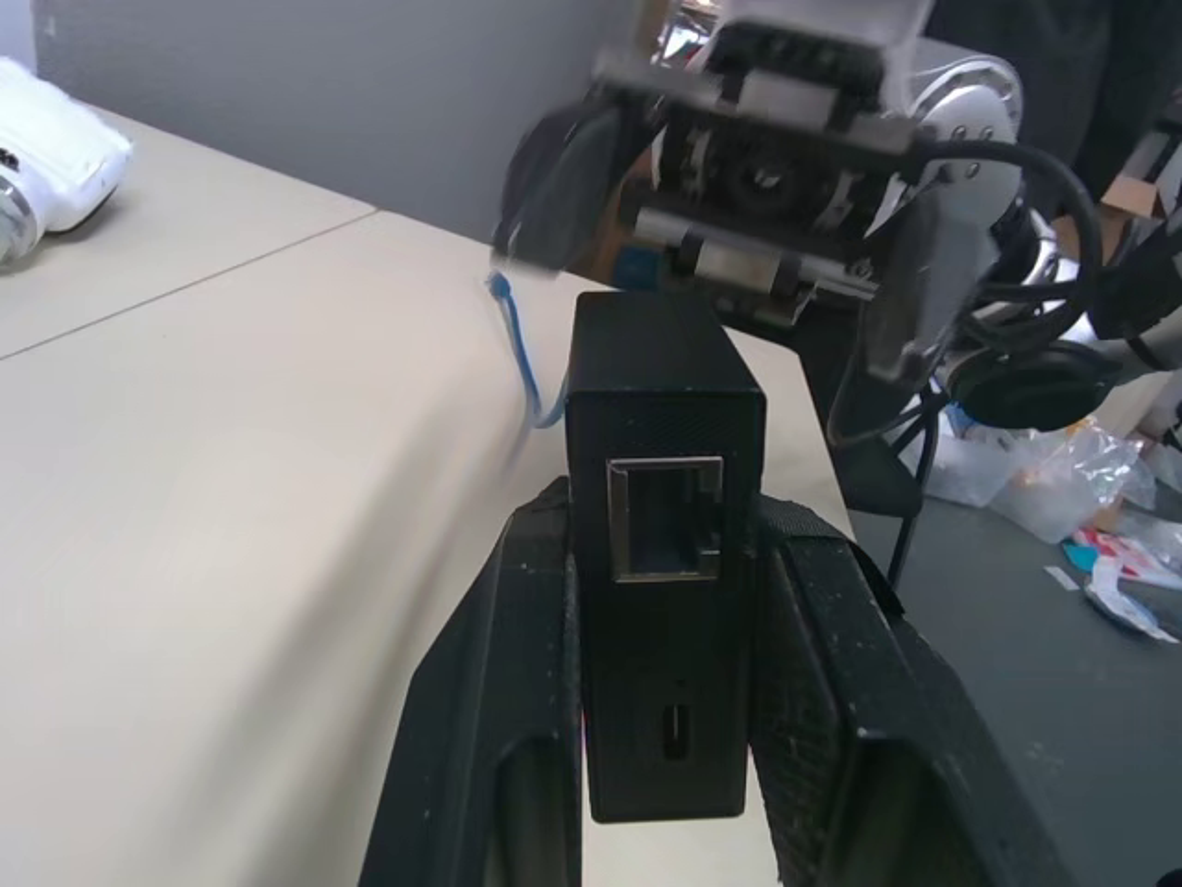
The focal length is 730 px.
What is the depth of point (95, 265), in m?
0.39
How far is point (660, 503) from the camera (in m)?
0.08
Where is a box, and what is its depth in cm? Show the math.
Pixel: (665, 464)
Opposite edges: (575, 557), (750, 557)
Size in pixels = 750 - 575 = 175 px
Physical size: about 1.8 cm
Distance = focal length * physical size / size in pixels = 730 * 1.8 / 175 = 7.5 cm
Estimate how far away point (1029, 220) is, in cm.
26.9
